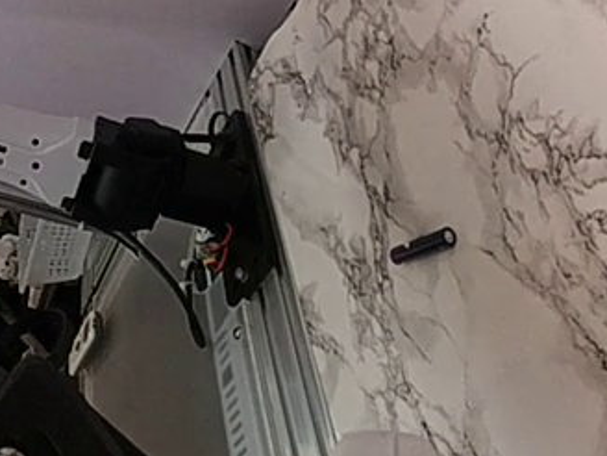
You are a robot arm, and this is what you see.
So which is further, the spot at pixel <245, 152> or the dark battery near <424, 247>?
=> Looks like the spot at pixel <245, 152>.
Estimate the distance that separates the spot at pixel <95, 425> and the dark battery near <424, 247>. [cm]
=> Roughly 23.5 cm in a straight line.
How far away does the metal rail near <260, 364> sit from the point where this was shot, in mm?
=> Depth: 468 mm.
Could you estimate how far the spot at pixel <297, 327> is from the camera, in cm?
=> That's 44.0 cm.
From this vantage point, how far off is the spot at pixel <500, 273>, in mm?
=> The camera is 294 mm from the spot at pixel <500, 273>.
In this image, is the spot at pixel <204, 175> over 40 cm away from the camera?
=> yes
